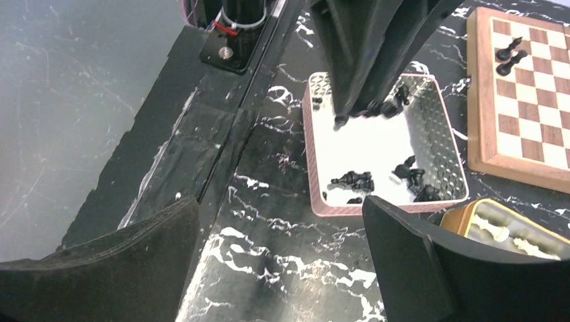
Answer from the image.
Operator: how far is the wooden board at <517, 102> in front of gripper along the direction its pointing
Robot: 24.3cm
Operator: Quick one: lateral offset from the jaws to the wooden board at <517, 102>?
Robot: Right: 33.3cm
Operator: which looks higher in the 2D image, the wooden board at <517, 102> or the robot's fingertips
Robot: The wooden board at <517, 102>
